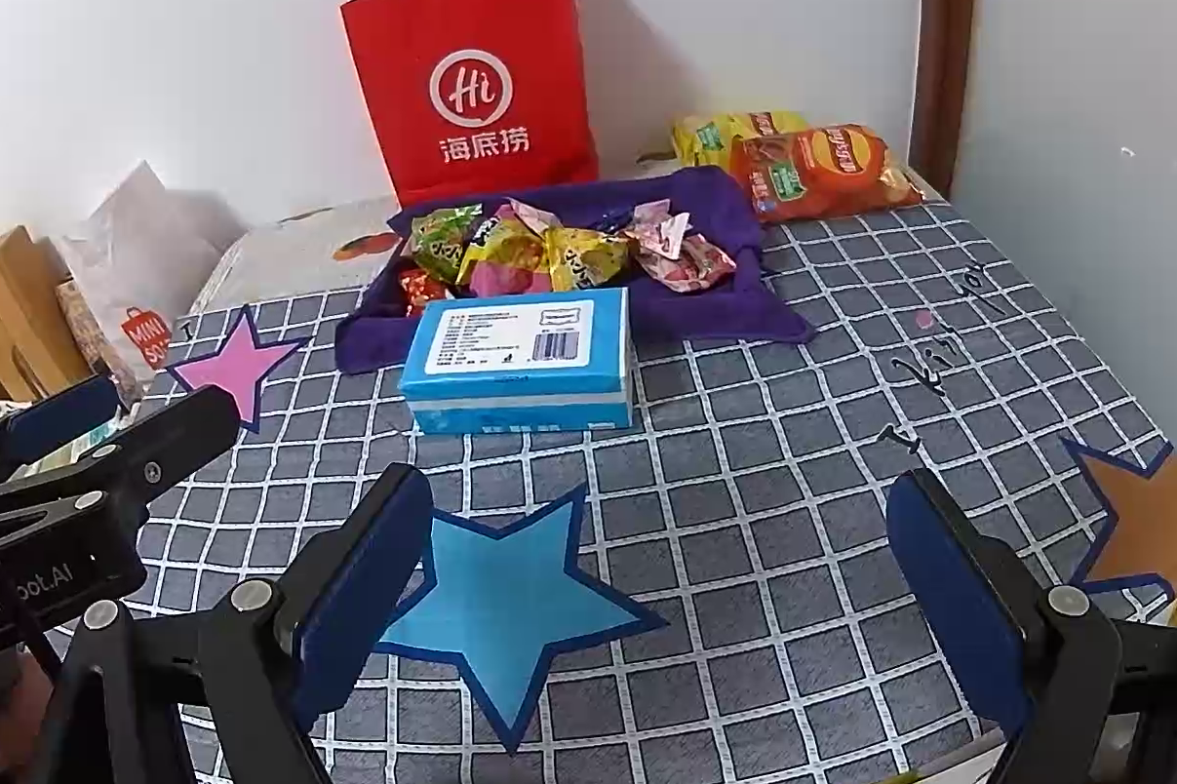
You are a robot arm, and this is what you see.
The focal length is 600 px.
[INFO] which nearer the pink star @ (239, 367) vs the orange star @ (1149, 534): The orange star
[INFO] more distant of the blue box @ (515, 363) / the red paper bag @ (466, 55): The red paper bag
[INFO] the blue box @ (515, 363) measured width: 9.8 cm
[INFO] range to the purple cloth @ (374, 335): 46.2 cm
